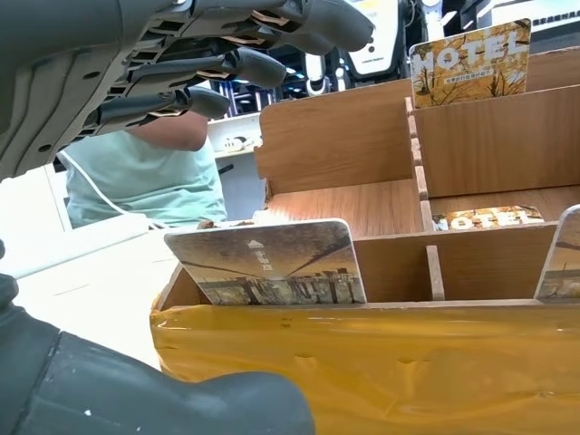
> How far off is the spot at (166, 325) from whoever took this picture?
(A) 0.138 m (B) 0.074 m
A
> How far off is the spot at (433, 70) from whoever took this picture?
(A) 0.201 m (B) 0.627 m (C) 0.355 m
A
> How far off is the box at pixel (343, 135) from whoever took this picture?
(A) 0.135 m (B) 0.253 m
B
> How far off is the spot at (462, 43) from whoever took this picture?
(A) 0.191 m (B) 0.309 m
A
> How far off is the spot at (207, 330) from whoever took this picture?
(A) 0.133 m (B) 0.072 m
A
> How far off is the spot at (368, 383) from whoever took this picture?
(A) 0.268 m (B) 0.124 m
B
